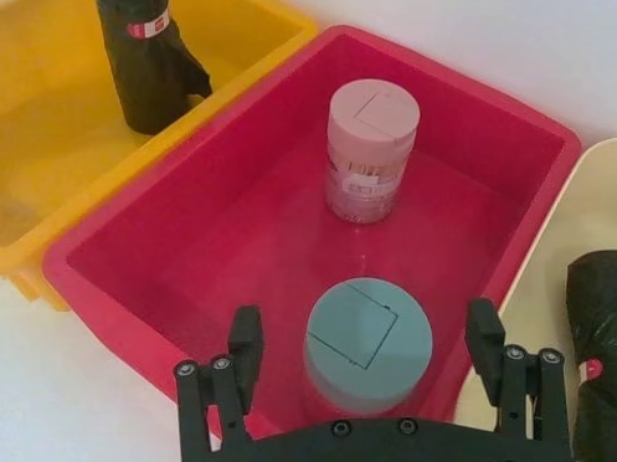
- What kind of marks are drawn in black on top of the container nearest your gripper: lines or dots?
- Lines
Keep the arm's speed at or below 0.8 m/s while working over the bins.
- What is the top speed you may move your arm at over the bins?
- 0.8 m/s
- Please report the distance between the lens and the red bin at pixel x=194, y=275. Reply in plain English.
- Its depth is about 11.6 inches.
- In this picture, how far from the camera is the grey-blue jar at pixel x=368, y=343? Reply in plain English.
- About 7.4 inches.
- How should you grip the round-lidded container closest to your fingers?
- Centre your fingers on either side of it and close them gently.
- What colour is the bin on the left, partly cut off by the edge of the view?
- Yellow-orange
- Which lies at the greater depth: the spot at pixel x=468, y=226 or the spot at pixel x=560, y=41? Reply in plain English.
- It would be the spot at pixel x=468, y=226.
